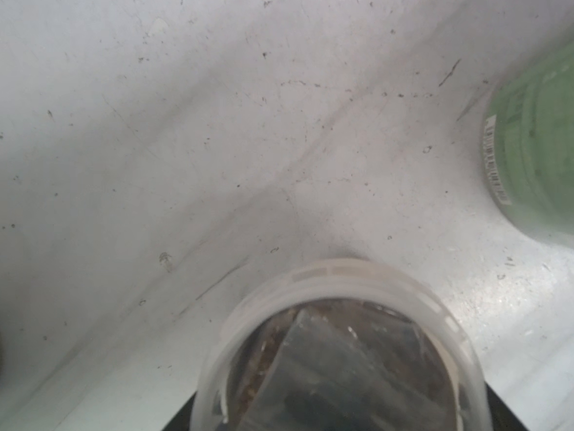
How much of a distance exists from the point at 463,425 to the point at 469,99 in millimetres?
106

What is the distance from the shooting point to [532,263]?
0.394 ft

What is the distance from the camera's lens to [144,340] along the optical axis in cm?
15.2

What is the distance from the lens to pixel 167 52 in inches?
5.55

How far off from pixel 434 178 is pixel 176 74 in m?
0.11

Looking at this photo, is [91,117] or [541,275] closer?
[541,275]

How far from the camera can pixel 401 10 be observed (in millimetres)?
122

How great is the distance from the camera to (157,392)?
153mm

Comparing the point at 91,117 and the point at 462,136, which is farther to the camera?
the point at 91,117

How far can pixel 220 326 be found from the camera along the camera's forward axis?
0.478 feet

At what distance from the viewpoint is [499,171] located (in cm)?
10.9

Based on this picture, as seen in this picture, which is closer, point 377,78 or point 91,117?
point 377,78

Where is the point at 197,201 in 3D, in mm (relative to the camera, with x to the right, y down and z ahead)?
(-35, -5, 144)

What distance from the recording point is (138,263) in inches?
5.92

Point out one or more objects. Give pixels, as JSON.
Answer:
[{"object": "seed container", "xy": [338, 383]}]

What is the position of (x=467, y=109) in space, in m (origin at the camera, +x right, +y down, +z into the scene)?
(0.072, -0.039, 0.121)

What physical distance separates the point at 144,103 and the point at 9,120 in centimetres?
5.8

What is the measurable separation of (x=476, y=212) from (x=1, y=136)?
0.652ft
